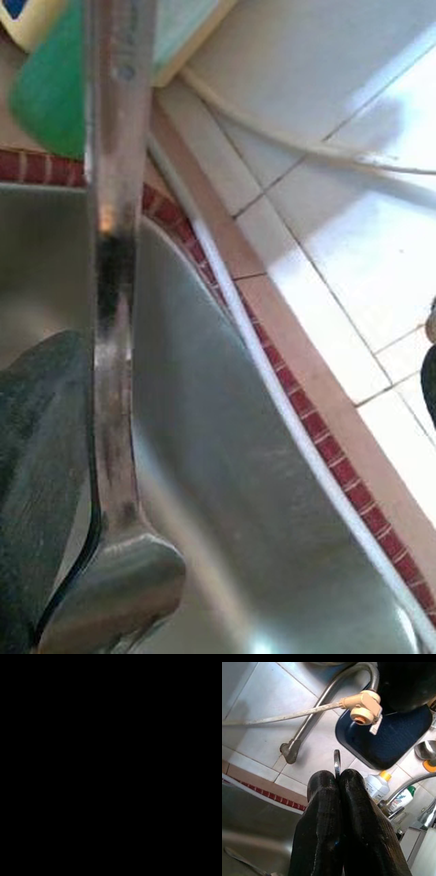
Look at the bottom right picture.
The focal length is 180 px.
<question>Give the depth of the thin metal utensil at (336, 760) relative to the camera. Roughly is fine.</question>
<answer>Approx. 0.11 metres</answer>
<question>How far is the beige plastic fitting at (362, 707) from me, looking through this camera? Roughly is fine.</question>
<answer>Approx. 0.31 metres</answer>
<question>Range to the curved metal tap pipe at (313, 719)? Roughly is fine.</question>
<answer>Approx. 0.49 metres</answer>
<question>Say the depth of the point at (428, 674). Roughly is fine.</question>
<answer>Approx. 0.36 metres</answer>
<question>What's the 3D distance the thin metal utensil at (336, 760) to the beige plastic fitting at (362, 707)? Roughly is fine.</question>
<answer>Approx. 0.23 metres</answer>
